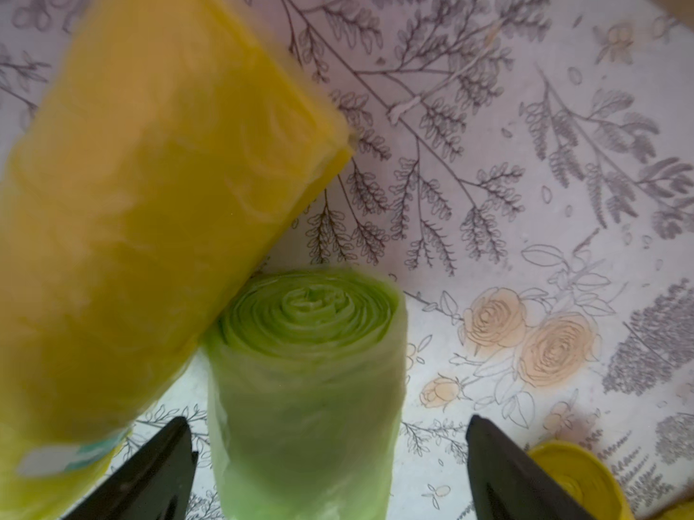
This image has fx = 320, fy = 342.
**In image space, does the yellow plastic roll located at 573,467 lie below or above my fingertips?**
below

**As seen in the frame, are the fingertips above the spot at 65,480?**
yes

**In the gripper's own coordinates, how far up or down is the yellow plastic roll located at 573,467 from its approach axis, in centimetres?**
down by 6.6 cm

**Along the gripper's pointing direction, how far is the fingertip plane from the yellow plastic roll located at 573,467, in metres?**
about 0.028 m

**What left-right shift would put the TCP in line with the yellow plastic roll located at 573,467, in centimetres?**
right by 11.2 cm

